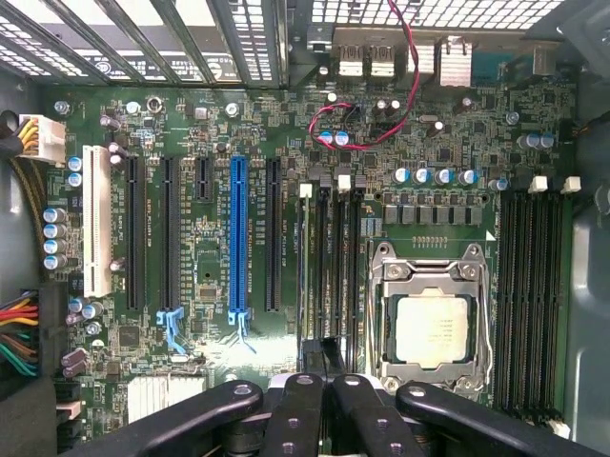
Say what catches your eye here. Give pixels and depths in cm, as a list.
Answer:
- processor [431, 327]: 22.7 cm

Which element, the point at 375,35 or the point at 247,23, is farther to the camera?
the point at 375,35

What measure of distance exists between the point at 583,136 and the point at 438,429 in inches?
8.45

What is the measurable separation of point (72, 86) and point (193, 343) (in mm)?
171

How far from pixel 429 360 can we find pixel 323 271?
0.08 meters

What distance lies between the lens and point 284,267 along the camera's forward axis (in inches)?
9.02

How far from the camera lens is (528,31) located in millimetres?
192

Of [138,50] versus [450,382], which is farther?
[450,382]

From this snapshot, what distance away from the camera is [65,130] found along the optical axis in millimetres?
221

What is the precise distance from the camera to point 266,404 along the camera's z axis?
10.1 centimetres

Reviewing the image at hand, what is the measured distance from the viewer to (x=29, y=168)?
0.690ft

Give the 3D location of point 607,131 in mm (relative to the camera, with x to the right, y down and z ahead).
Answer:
(169, -56, 207)

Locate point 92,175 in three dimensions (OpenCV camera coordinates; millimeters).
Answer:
(-119, -32, 211)

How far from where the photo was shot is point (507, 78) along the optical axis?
227 mm

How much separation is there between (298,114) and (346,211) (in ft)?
0.21

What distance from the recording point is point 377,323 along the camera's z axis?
23.1 cm

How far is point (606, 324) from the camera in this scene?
0.21m

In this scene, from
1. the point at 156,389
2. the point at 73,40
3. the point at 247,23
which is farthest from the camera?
the point at 156,389
